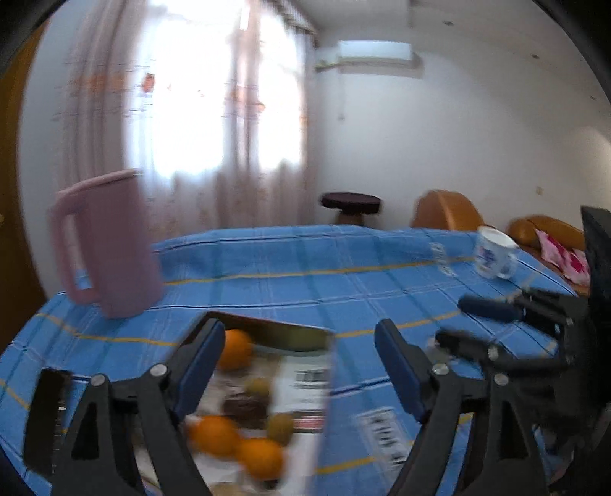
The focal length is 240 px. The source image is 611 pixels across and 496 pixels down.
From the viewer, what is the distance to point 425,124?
6.199 feet

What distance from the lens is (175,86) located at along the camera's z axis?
76.4 centimetres

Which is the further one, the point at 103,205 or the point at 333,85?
the point at 333,85

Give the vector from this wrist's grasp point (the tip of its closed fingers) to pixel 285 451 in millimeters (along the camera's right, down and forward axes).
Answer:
(-10, 121, 13)

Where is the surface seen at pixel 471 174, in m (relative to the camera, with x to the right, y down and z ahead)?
(1.868, -0.936, 1.892)

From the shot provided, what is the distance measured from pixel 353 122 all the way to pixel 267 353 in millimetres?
2597

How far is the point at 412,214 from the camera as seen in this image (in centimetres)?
232.7

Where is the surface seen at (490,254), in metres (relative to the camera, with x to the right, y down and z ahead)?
(0.420, -0.014, 0.383)

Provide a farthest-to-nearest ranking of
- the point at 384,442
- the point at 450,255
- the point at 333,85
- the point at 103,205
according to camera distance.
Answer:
the point at 333,85 → the point at 450,255 → the point at 103,205 → the point at 384,442

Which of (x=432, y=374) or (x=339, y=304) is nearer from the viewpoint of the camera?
(x=432, y=374)

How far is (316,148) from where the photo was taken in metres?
2.361

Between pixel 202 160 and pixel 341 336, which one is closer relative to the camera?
pixel 341 336

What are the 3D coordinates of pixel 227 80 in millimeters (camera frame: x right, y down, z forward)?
(-419, -1065, 1024)

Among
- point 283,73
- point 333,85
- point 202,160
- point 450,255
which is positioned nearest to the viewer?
point 450,255

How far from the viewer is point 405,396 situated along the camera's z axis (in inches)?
2.98

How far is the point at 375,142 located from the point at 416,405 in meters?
2.626

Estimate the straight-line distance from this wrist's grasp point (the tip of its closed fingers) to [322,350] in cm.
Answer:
12.8

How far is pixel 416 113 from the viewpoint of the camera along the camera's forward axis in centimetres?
187.2

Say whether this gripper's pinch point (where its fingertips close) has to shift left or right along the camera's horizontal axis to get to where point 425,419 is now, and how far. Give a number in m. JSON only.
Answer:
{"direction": "right", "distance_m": 0.044}

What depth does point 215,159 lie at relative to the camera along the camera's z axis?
120.1 centimetres

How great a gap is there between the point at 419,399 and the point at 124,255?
36.2cm

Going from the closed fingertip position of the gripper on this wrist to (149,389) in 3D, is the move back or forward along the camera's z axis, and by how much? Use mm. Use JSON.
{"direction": "back", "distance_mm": 69}

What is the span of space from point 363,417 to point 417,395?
0.143m

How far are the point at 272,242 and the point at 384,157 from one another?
230.2 centimetres

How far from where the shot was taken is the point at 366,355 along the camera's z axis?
0.806ft

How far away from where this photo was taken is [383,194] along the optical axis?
2.375 m

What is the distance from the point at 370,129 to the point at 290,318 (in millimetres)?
2500
